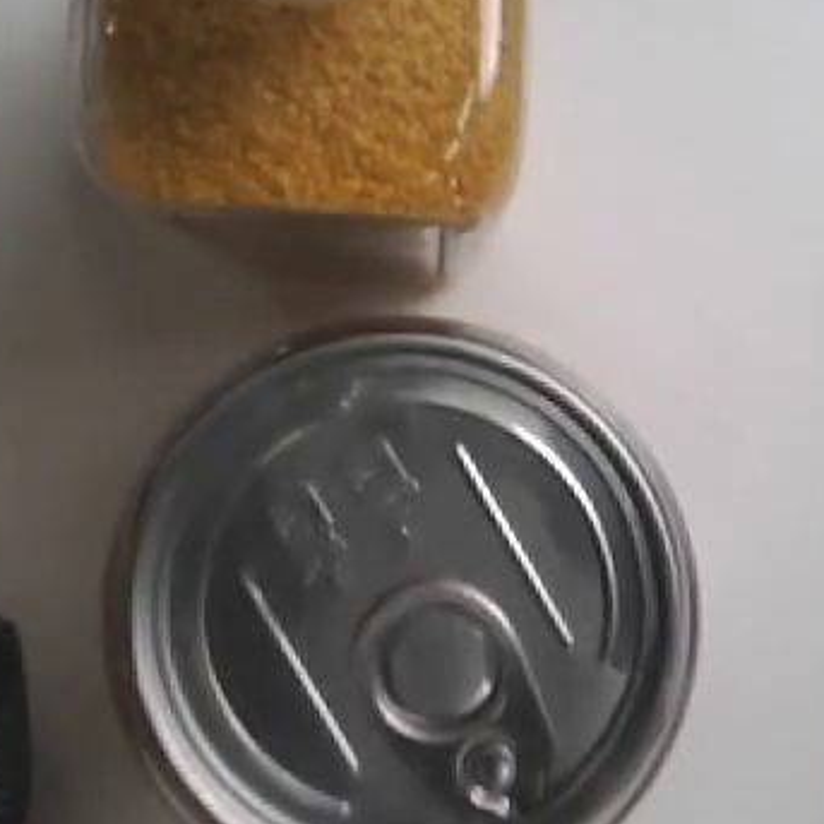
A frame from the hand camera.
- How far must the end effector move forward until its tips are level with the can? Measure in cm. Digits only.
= 3.1
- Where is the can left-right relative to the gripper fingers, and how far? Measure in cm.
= left 0.4
